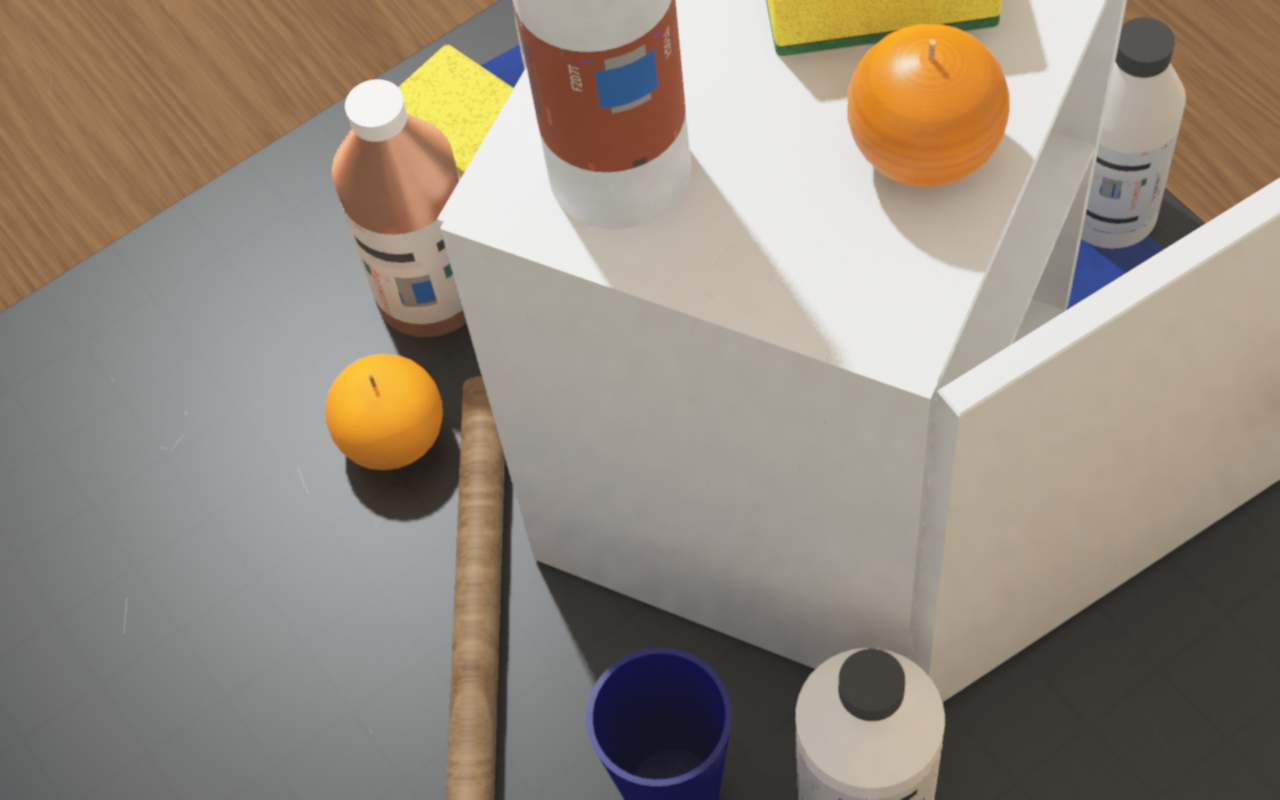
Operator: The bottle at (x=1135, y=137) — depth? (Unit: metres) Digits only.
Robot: 1.123
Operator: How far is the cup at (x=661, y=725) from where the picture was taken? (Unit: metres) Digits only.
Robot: 1.063
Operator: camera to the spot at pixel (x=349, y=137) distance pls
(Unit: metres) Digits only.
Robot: 1.112
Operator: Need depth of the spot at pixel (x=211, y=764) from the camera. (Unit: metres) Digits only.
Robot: 1.105
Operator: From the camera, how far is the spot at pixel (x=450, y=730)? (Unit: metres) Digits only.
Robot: 1.083
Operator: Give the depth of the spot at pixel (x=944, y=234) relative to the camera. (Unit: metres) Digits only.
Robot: 0.846
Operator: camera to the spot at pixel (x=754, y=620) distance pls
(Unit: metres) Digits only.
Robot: 1.083
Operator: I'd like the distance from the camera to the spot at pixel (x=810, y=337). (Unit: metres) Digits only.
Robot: 0.827
